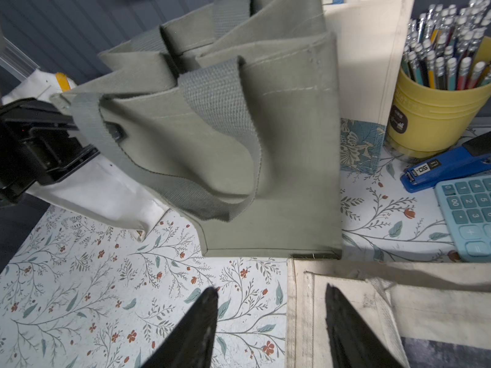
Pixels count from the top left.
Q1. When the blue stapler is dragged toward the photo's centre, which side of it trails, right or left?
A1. right

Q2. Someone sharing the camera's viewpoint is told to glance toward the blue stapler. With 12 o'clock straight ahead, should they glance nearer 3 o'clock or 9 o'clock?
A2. 3 o'clock

